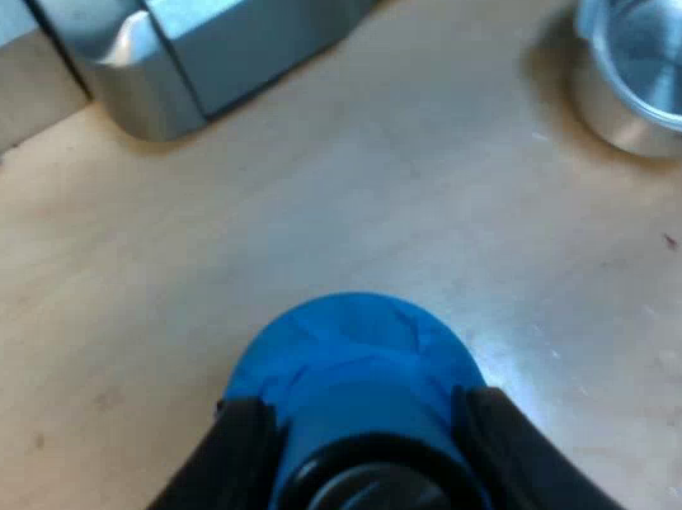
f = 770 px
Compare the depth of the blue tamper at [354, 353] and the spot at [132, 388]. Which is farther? The spot at [132, 388].
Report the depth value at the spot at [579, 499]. Approximately 3.3 inches.
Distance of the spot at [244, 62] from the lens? Approximately 9.0 inches.
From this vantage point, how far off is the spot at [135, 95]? Approximately 8.6 inches.
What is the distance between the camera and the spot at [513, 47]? Approximately 10.5 inches.
